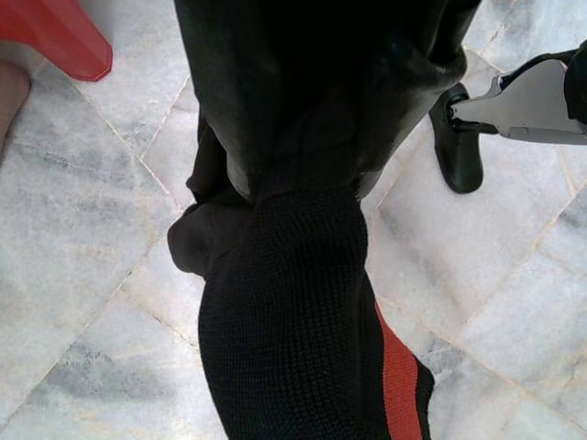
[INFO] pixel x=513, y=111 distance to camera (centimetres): 41.6
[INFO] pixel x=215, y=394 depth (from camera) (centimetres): 7.3
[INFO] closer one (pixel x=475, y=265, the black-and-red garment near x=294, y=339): black-and-red garment near x=294, y=339
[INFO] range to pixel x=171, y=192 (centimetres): 57.9
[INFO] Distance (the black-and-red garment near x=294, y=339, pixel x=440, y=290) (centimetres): 61.8
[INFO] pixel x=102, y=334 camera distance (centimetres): 57.0
